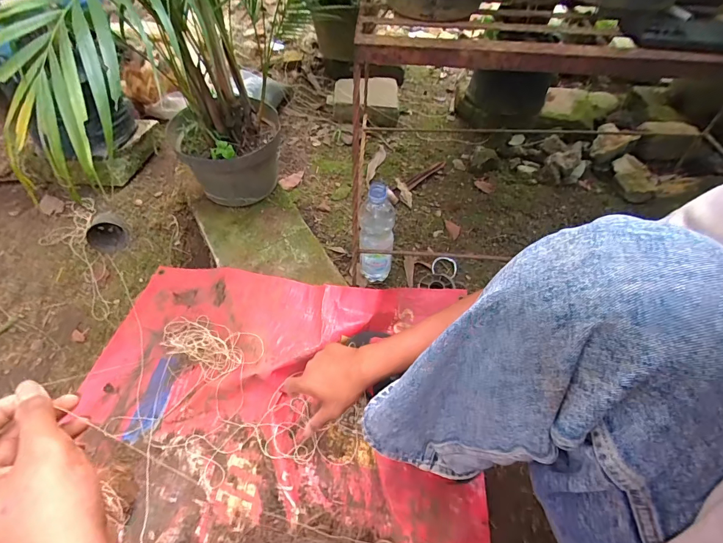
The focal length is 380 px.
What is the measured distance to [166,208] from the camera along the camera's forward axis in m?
0.953

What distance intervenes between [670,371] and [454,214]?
82.6cm

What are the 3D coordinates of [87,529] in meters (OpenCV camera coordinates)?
(-0.170, 0.160, 0.235)

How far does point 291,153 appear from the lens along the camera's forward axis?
1142 millimetres

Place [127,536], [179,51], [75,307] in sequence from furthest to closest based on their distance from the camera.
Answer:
[75,307] → [179,51] → [127,536]

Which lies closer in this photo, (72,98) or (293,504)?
(72,98)

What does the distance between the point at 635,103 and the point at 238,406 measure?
1.427 m

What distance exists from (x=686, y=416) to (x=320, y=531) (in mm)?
494

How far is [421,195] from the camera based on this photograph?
102.6cm

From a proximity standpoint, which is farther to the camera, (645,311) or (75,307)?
(75,307)

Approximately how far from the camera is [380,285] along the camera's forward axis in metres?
0.837

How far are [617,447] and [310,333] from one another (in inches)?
19.86

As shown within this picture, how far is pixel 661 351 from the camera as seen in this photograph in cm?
18.7

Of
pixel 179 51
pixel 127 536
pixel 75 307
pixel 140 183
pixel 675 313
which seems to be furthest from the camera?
pixel 140 183

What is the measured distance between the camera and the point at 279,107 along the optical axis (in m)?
1.316

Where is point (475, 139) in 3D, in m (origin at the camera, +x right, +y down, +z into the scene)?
(0.362, -0.416, 1.200)

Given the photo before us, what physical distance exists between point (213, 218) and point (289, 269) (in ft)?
0.749

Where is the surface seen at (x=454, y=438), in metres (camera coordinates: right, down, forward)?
(0.101, 0.181, 0.411)

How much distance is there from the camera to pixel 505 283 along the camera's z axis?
0.869ft

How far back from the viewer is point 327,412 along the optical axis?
1.765 ft

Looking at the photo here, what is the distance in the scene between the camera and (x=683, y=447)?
0.208 metres

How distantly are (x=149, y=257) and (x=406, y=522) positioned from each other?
0.739 meters

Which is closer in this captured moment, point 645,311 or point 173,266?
point 645,311
